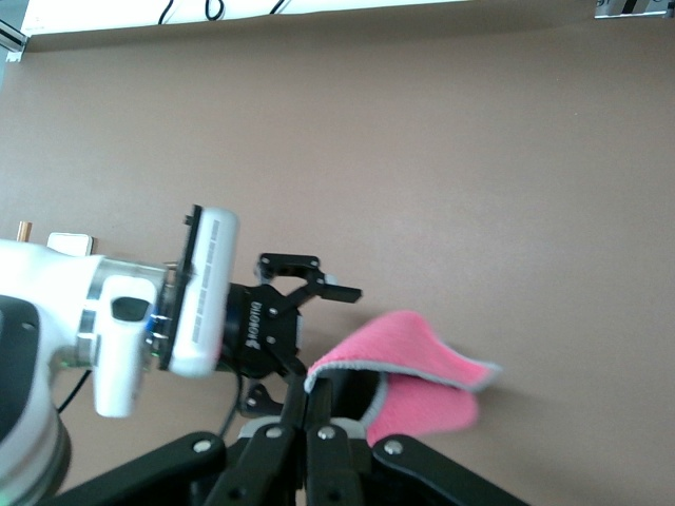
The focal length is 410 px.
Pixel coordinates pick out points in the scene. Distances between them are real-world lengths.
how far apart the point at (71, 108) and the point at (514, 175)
896 mm

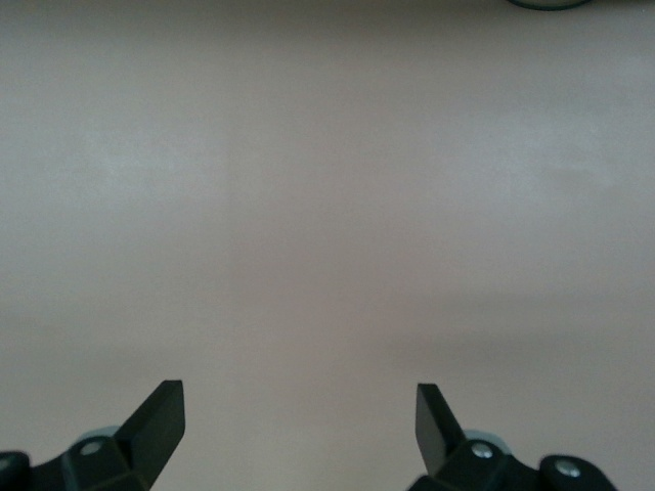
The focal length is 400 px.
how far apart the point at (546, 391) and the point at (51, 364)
759 mm

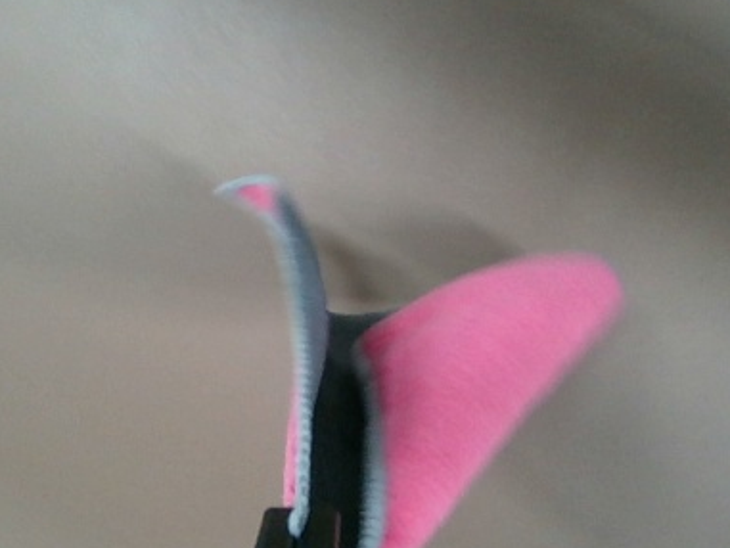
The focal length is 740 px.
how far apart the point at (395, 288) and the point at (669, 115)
186 mm

